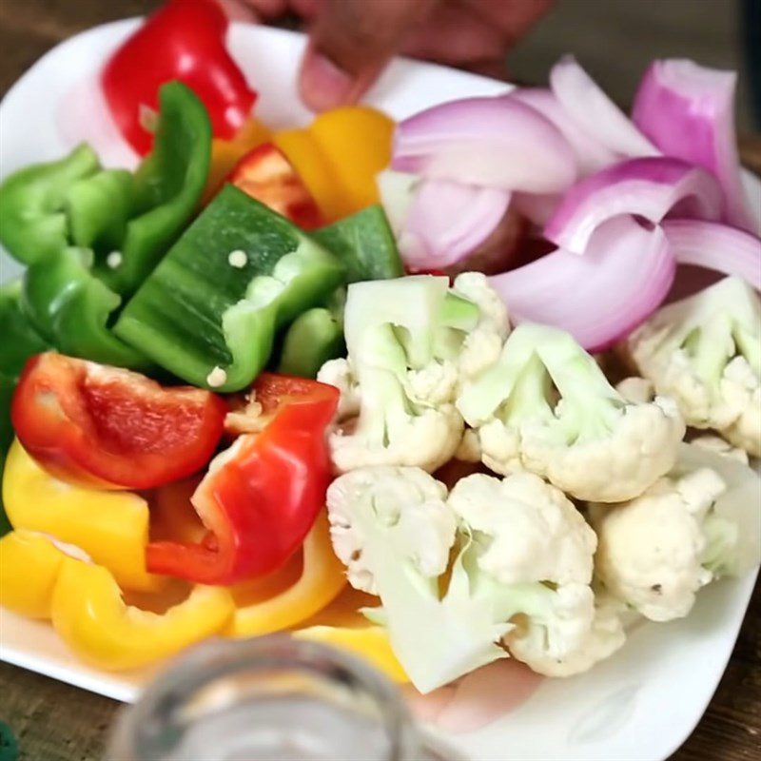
Along the camera's viewing axis, the red bell pepper slice at pixel x=113, y=424 is 20.1 inches out.
From the yellow bell pepper slice at pixel x=127, y=624 to the red bell pepper slice at pixel x=113, y=424 it is 2.3 inches.
distance from the sliced bell pepper at pixel x=226, y=293 to the white cauliflower head at pixel x=569, y=420 is roughly 4.0 inches
The depth of the white cauliflower head at pixel x=569, y=420 is 19.1 inches.
The depth at point x=57, y=583 is 19.2 inches.
